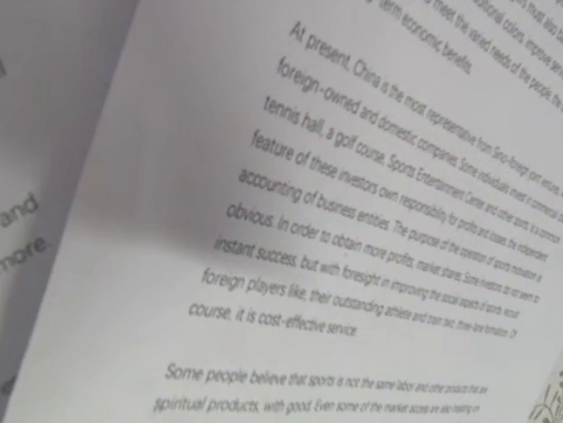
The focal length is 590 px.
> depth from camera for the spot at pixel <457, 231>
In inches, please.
7 inches.
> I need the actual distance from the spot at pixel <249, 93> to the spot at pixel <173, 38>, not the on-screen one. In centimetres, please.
2 centimetres.
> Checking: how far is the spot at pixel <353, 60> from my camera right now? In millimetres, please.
121 millimetres.
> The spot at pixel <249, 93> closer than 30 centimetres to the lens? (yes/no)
Yes.
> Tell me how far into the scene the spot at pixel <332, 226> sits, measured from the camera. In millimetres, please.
133 millimetres.
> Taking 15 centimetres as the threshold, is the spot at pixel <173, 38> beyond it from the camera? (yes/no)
No.
